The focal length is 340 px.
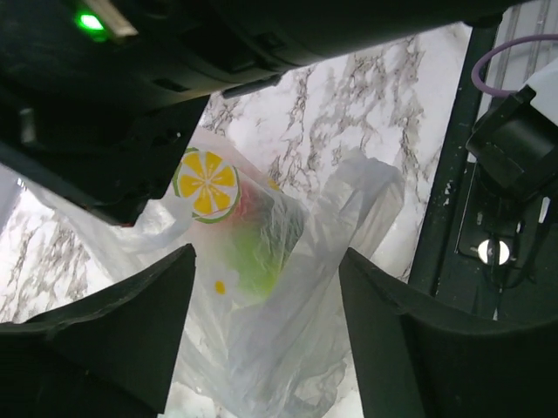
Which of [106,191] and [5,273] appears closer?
[106,191]

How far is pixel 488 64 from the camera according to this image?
0.424m

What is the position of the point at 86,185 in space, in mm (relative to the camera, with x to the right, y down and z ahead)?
(-47, -7, 82)

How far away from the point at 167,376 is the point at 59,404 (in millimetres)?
54

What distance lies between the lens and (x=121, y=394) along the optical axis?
82mm

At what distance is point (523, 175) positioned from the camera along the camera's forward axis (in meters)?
0.274

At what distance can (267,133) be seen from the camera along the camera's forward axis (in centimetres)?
50.4

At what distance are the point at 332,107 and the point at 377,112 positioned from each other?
2.50 inches

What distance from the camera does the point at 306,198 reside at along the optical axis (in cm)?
45.9

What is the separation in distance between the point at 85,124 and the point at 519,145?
0.999 feet

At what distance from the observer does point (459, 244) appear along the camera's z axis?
384mm

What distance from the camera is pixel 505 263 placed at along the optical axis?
364 mm

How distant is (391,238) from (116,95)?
38.4cm

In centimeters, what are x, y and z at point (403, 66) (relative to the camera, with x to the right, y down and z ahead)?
(16.6, -20.0, 46.1)

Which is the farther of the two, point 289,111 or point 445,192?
point 289,111

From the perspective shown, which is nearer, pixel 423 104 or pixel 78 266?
pixel 423 104

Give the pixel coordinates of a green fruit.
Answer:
[261,257]

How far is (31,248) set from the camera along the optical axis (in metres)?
0.602

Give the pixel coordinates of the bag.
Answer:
(296, 331)
